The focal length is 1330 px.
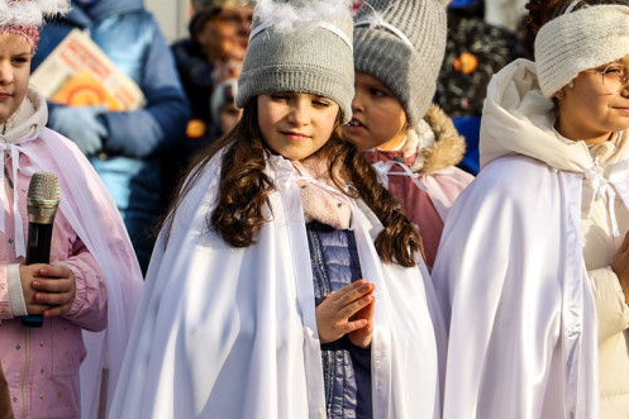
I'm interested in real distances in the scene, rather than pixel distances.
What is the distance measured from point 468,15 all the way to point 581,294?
243 cm

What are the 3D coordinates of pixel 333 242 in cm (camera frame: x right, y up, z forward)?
(6, -10, 412)

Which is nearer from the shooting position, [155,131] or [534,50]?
[534,50]

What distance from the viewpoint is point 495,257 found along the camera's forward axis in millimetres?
4212

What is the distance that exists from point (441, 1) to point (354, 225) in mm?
1800

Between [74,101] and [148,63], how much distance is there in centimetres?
53

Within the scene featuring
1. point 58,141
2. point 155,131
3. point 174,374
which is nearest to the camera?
point 174,374

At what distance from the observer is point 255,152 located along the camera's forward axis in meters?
4.12

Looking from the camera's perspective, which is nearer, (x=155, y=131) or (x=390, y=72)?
(x=390, y=72)

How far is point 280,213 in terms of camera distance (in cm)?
402

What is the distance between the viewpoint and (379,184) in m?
4.25

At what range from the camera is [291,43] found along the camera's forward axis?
4114 mm

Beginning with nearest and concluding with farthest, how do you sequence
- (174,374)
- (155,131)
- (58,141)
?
1. (174,374)
2. (58,141)
3. (155,131)

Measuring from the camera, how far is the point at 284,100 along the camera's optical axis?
4.15 meters

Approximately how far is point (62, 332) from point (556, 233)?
161 centimetres

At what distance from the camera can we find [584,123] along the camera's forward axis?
14.6ft

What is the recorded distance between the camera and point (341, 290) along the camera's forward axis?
390 centimetres

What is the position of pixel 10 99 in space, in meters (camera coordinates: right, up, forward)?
(-0.98, 0.35, 4.23)

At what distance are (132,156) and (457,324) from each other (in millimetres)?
2350

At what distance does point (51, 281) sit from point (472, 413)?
134cm

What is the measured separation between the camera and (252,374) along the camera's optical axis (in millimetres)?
3810

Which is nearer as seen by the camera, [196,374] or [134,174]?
[196,374]

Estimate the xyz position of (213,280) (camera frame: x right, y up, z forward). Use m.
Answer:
(-0.30, -0.21, 3.92)
